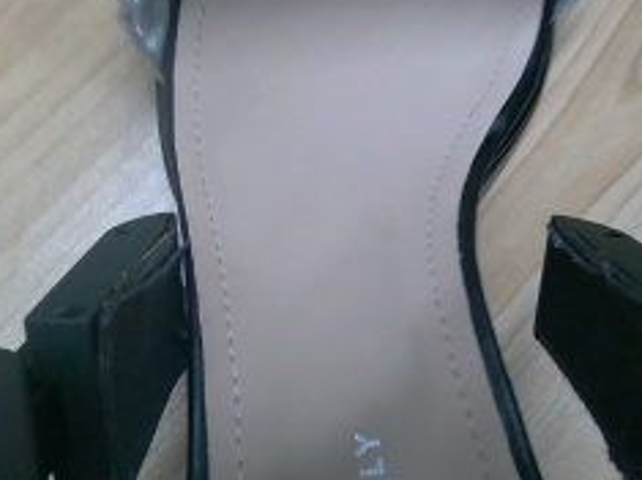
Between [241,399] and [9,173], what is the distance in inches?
3.15

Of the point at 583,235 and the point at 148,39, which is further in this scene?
the point at 148,39

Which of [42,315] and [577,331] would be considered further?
[577,331]

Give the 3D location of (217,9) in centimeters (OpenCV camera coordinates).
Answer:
(-2.0, -4.4, 11.4)

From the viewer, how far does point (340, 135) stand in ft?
0.338

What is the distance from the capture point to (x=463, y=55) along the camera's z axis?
0.109m

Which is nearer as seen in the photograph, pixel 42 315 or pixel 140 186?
pixel 42 315

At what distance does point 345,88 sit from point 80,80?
0.066 m

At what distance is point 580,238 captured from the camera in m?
0.094

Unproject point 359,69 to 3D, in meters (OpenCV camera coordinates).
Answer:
(0.007, -0.031, 0.108)

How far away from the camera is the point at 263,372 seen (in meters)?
0.088

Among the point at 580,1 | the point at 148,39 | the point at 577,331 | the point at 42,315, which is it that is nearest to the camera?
the point at 42,315

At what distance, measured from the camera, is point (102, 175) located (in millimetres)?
130

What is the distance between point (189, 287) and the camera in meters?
0.095

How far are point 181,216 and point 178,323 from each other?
1.8 cm

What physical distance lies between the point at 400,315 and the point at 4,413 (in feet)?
0.179

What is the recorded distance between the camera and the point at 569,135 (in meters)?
0.139

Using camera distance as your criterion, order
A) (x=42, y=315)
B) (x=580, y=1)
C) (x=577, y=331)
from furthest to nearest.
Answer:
(x=580, y=1) > (x=577, y=331) > (x=42, y=315)

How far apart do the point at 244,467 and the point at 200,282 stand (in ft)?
0.096

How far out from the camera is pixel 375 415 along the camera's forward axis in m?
0.084

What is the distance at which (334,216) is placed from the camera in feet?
0.320

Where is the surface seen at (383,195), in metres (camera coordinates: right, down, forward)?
(0.010, -0.007, 0.099)

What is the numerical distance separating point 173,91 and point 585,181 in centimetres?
9.4
